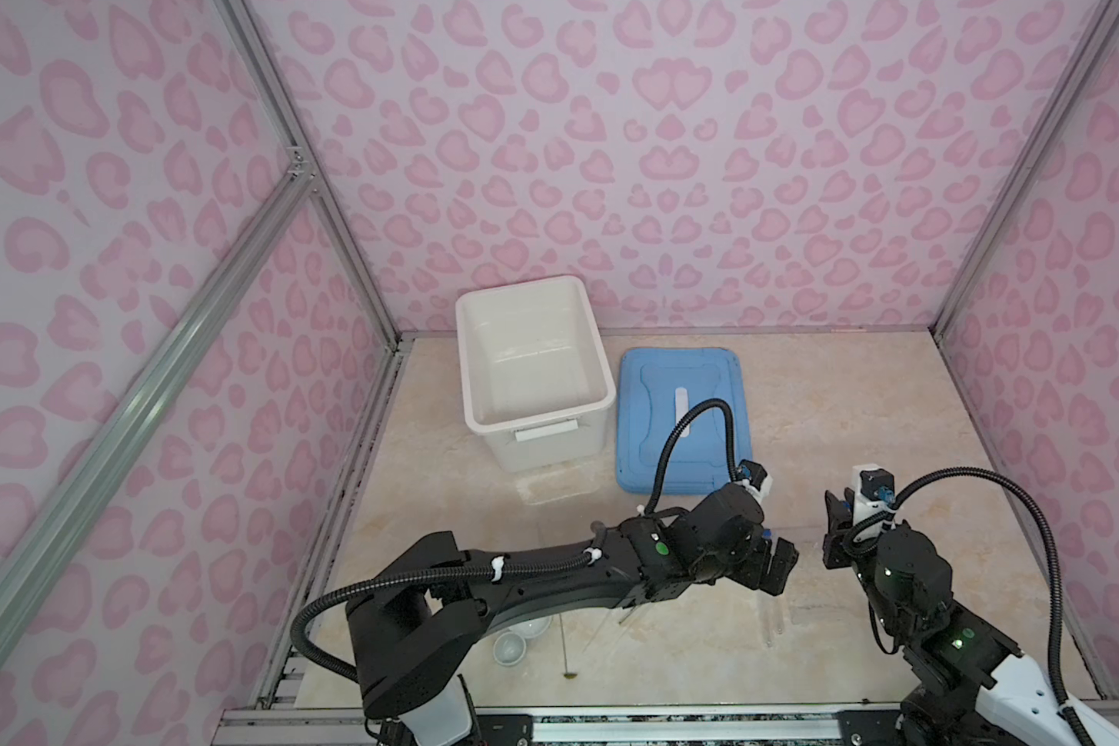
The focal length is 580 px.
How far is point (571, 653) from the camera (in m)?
0.83
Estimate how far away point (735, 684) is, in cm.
80.2
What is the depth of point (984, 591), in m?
0.88
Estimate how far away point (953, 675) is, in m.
0.58
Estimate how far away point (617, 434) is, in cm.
105.5
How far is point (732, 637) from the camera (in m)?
0.84
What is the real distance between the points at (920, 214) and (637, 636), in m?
0.89
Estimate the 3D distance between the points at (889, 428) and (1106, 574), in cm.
37.2
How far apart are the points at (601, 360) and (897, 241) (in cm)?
61.9
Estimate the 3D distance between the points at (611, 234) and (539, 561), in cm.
72.4
